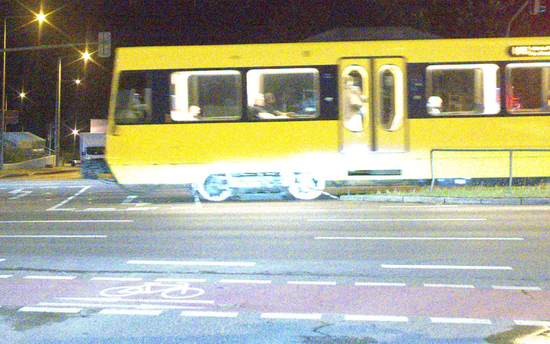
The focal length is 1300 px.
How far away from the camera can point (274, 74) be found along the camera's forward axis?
28.4 metres

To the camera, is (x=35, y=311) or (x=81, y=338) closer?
(x=81, y=338)

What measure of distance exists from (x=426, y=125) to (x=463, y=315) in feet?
54.6

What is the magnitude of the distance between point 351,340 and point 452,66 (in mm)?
18457

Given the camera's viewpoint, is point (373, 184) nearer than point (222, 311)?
No

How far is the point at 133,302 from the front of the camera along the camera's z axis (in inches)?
480

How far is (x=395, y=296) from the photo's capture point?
1289 centimetres

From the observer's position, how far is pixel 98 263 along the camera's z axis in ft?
51.5

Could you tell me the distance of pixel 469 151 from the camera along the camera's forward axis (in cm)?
2792

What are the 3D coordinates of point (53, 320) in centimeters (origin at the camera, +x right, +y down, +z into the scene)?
(-186, 124, 1093)

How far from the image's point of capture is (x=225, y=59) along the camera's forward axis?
28.3 metres

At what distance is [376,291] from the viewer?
13.3 metres

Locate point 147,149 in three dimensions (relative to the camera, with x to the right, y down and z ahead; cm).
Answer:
(-278, -50, 2840)

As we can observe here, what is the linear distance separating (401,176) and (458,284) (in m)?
14.0

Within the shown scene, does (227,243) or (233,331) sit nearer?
(233,331)

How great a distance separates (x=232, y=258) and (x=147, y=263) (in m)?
1.23

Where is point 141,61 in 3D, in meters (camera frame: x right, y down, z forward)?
(-2.92, -2.39, 28.39)

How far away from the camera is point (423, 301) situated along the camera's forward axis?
41.3ft

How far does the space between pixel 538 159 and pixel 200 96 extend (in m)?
7.36

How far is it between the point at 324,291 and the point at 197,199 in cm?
1589

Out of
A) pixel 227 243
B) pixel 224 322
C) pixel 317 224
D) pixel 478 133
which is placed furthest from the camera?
pixel 478 133

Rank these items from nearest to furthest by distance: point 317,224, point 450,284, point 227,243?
point 450,284, point 227,243, point 317,224

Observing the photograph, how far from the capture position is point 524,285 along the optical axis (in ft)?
46.4
